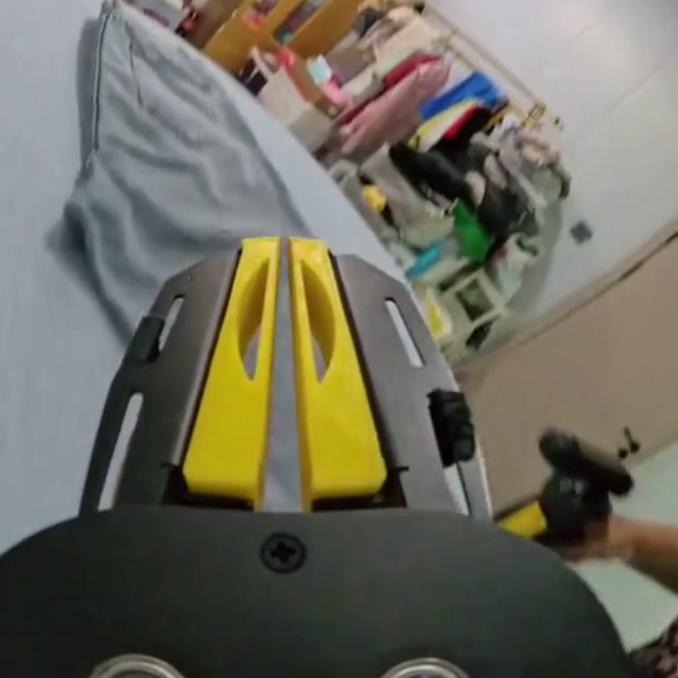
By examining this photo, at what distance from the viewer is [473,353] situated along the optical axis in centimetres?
234.8

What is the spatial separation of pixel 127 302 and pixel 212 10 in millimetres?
3176

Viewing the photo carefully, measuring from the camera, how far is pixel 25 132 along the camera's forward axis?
0.774 feet

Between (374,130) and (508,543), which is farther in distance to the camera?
(374,130)

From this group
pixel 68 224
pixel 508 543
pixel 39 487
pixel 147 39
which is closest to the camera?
pixel 508 543

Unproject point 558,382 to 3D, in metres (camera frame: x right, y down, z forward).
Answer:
(1.216, 0.285, 2.034)

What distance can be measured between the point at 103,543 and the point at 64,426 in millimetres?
203

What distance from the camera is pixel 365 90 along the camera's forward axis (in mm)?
1975

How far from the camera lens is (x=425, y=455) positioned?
7.3cm

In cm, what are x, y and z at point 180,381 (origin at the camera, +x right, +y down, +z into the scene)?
(-3.2, 1.0, 7.7)

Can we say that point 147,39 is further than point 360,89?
No

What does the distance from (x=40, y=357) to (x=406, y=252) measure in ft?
5.353

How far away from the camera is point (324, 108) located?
2.060 meters

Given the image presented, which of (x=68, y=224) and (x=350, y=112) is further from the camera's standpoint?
(x=350, y=112)

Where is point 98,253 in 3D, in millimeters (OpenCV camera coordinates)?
(-189, -61, 265)

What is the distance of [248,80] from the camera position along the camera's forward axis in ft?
7.598

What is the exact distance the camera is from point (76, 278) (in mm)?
249

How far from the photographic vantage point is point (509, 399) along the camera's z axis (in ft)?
7.211

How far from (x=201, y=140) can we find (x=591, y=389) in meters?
2.214

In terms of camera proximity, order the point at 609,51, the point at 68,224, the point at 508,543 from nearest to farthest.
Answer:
the point at 508,543
the point at 68,224
the point at 609,51

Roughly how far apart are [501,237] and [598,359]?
0.870 metres

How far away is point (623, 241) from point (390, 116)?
1508 millimetres

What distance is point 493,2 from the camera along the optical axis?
1995mm
